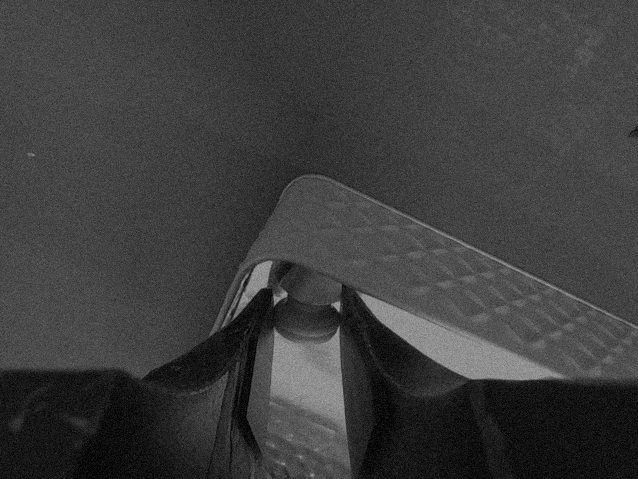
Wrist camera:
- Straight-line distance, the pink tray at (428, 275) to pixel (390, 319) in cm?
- 4.9 centimetres
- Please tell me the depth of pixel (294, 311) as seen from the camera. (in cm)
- 13.1 centimetres
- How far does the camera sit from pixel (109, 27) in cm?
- 12.0 centimetres
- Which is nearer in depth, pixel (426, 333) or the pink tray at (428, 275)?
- The pink tray at (428, 275)
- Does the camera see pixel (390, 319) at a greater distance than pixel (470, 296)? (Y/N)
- Y
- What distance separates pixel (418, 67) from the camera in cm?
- 11.2 centimetres
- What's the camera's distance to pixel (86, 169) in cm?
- 14.7 centimetres
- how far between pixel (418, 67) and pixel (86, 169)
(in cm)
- 12.4 centimetres
